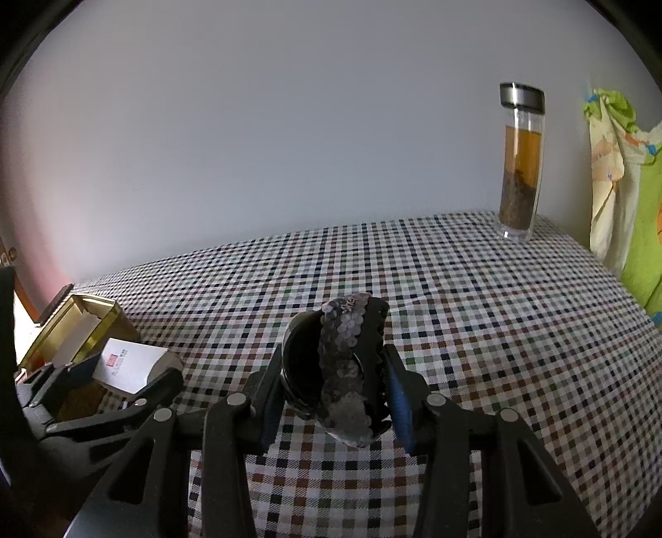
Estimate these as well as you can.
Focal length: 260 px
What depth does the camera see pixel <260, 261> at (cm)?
Around 31.1 cm.
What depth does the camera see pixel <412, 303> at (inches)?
Around 8.4 in.
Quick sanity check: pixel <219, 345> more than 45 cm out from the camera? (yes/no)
No.
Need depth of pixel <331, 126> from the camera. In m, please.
Around 0.287 m.
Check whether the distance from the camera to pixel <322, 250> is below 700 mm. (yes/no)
Yes.
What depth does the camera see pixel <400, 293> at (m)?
Around 0.229 m.
